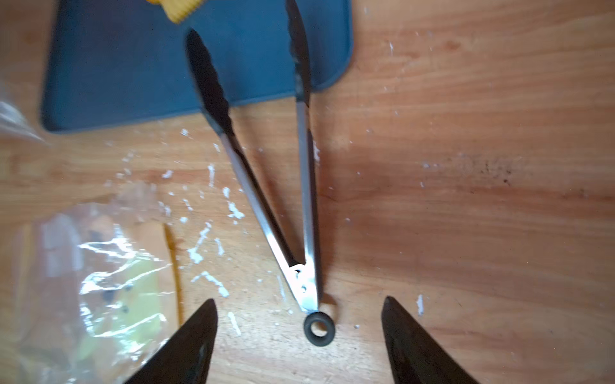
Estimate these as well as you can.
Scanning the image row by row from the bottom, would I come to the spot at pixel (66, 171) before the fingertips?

no

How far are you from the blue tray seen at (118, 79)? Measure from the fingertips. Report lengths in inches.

12

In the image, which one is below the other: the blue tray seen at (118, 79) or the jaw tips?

the jaw tips

